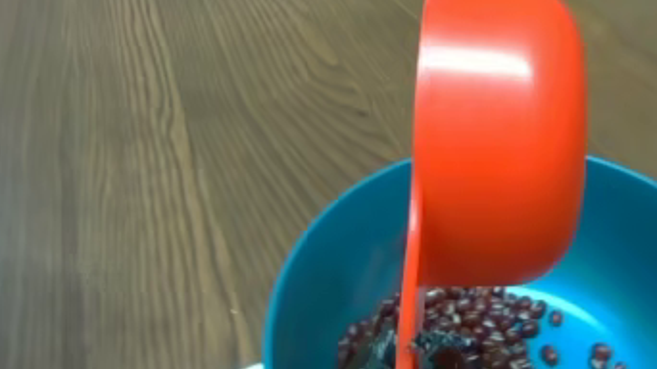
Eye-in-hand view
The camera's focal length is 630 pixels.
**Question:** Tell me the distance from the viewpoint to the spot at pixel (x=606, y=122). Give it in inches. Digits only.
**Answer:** 16.8

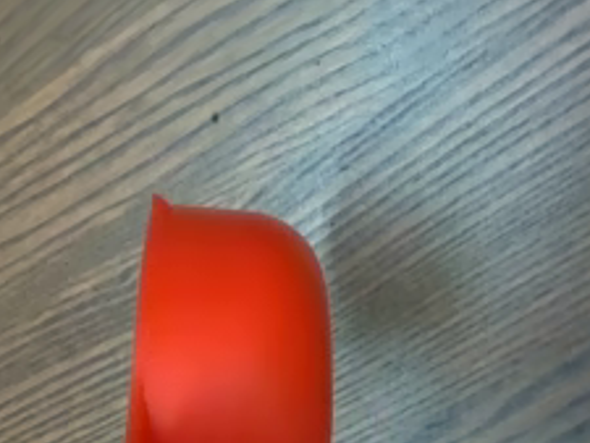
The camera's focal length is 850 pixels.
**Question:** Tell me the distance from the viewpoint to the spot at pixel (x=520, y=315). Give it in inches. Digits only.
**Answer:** 10.6

